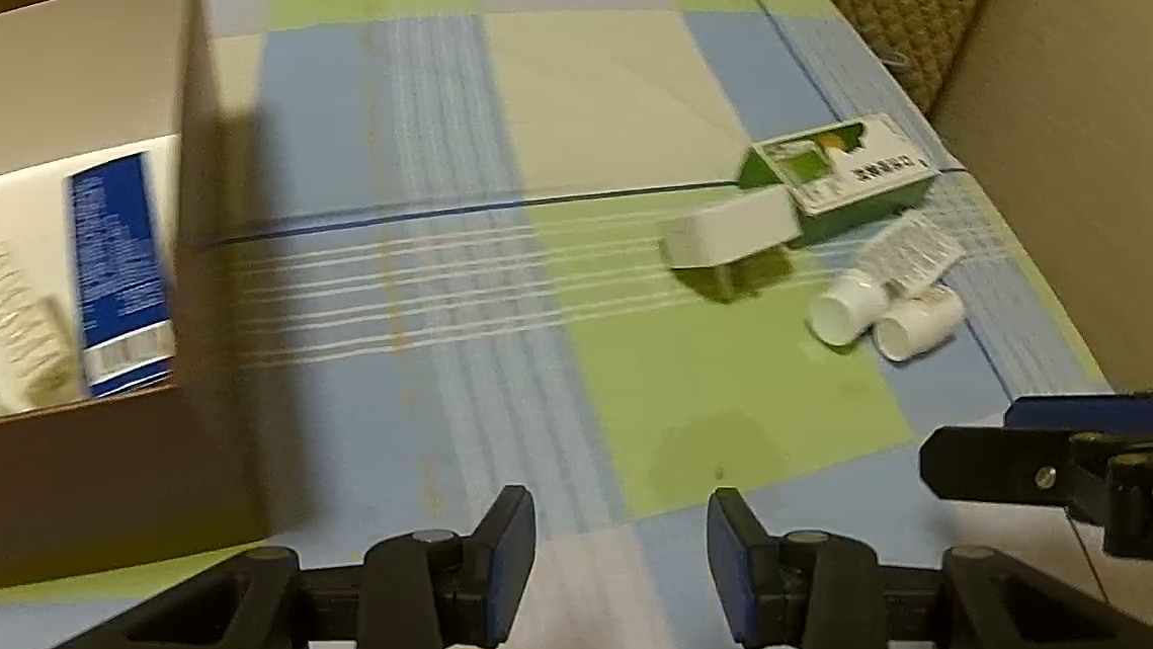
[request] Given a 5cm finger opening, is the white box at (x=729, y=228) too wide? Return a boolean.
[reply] false
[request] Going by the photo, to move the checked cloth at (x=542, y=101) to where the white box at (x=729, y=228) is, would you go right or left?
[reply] right
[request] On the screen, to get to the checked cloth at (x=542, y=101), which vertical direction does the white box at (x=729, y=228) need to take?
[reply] up
